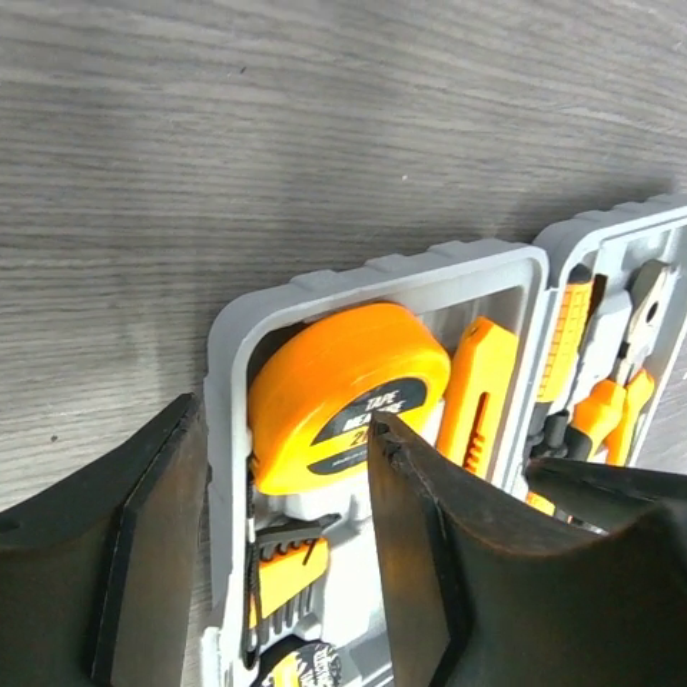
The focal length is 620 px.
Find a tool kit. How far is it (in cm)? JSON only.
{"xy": [490, 337], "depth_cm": 20.3}
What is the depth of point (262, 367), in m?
0.16
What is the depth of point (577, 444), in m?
0.28
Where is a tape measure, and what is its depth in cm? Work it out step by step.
Position in the image: (364, 364)
Opposite edges: (254, 455), (429, 331)
Size in the image = √((429 - 254)² + (455 - 331)²) = 214 px
Real size ≈ 5.8 cm
Distance from the camera = focal length × real size / size in the image = 620 × 5.8 / 214 = 16.8 cm
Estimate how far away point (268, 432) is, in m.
0.16
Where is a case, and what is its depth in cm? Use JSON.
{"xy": [490, 278], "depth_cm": 19.4}
